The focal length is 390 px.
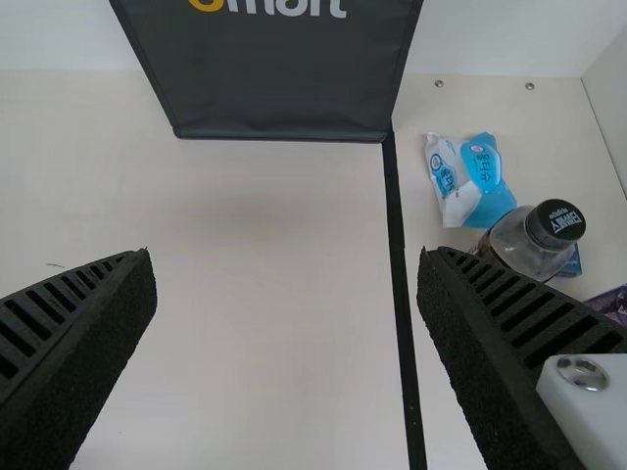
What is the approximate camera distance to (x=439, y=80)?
59.0 centimetres

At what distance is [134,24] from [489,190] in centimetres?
41.9

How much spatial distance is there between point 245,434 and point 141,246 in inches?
9.82

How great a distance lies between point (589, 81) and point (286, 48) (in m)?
0.48

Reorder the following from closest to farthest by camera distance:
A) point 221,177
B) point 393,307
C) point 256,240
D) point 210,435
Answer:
point 210,435
point 393,307
point 256,240
point 221,177

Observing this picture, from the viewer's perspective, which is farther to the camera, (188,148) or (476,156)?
(188,148)

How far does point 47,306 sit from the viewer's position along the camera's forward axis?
0.270 ft

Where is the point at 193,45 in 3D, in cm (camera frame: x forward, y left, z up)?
(40.7, 12.9, 20.2)

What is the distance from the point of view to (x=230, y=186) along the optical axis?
0.51 metres

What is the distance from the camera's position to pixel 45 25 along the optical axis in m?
0.52

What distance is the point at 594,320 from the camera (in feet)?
0.25

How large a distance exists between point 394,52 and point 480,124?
21.5 centimetres

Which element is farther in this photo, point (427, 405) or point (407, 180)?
point (407, 180)

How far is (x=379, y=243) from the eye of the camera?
0.48 meters

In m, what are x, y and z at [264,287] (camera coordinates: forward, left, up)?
(0.450, 0.059, -0.062)

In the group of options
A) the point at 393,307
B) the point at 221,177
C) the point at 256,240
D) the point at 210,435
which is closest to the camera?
the point at 210,435

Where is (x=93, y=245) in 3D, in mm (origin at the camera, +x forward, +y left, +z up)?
(469, 271, -13)

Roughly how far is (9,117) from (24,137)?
4.8 centimetres

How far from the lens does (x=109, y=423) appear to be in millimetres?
388

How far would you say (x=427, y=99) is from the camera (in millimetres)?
574

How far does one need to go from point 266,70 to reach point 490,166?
0.920ft

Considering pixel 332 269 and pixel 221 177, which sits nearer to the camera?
pixel 332 269

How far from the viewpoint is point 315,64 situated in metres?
0.43
